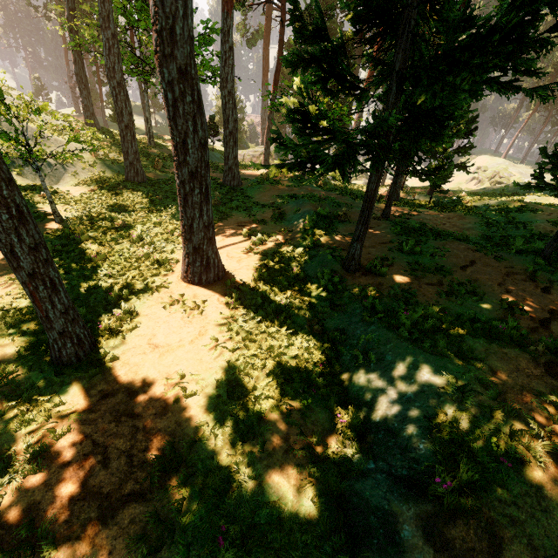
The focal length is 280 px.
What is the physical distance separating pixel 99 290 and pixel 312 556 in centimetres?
828

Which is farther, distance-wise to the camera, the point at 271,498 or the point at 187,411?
the point at 187,411

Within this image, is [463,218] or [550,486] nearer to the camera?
[550,486]

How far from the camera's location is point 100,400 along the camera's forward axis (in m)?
5.41

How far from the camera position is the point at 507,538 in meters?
3.27

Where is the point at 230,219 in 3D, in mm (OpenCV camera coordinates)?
(-2473, -3052, 14258)

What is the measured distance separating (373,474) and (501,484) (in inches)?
63.1

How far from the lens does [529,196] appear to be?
70.7 feet

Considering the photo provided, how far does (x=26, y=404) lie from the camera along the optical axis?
5.25 meters

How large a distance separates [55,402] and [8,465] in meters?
1.09

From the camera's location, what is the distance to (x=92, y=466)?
4.38 metres

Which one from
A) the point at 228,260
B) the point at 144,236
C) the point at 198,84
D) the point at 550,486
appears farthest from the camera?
the point at 144,236

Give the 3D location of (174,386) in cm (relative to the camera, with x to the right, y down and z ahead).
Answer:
(-207, 214, 554)

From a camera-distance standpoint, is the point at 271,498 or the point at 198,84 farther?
the point at 198,84

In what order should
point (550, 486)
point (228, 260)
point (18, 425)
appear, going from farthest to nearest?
point (228, 260)
point (18, 425)
point (550, 486)

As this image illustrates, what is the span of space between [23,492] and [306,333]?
5636 millimetres

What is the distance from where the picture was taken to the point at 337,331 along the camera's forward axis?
6.89m

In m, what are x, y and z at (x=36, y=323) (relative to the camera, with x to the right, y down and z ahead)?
(-6.21, 1.13, 7.14)

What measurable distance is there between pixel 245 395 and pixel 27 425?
3851mm

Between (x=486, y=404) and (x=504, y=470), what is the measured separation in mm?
934

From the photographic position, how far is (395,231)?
12539 mm

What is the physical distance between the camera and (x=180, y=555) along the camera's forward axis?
3.52m

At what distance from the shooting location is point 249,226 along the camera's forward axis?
13.4m
